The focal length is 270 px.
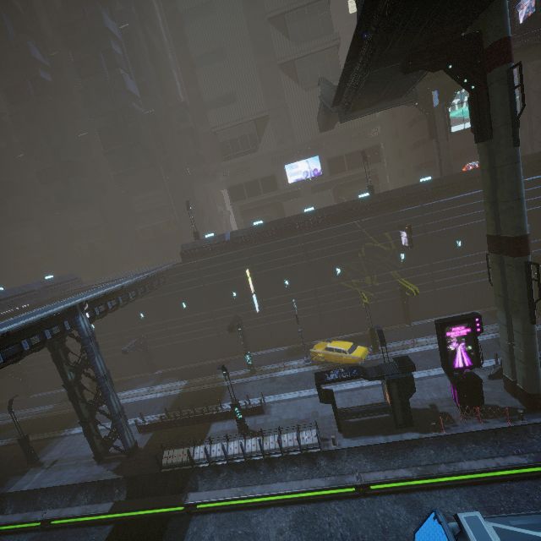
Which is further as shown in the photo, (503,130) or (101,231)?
(101,231)

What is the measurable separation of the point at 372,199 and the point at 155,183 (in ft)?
110

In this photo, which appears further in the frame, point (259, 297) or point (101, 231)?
point (101, 231)

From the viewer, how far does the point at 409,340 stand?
2577cm

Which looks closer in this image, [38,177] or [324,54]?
[324,54]

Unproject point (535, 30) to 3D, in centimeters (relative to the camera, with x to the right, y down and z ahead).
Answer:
(2311, -2098, 2359)

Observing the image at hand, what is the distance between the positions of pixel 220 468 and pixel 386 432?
35.0 ft

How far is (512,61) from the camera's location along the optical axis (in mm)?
12211

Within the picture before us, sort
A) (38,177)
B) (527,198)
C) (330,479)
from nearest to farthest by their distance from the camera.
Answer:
(330,479), (527,198), (38,177)

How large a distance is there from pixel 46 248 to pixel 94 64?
3064 cm

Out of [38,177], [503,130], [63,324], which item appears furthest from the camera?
[38,177]

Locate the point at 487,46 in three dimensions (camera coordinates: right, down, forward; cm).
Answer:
(1009, -1045, 1259)

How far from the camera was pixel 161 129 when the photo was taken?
4228 centimetres

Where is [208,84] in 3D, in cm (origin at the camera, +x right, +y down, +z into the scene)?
(-927, -2769, 4038)

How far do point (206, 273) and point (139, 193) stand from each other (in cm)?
2405

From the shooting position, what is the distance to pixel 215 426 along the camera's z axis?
2086 centimetres

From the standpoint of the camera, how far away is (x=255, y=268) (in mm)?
29516

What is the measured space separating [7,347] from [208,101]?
132 feet

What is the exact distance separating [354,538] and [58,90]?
62.1 metres

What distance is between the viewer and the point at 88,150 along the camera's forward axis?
1736 inches

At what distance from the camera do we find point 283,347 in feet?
102

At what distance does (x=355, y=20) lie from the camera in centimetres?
7019

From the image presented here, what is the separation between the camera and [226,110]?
40812 mm
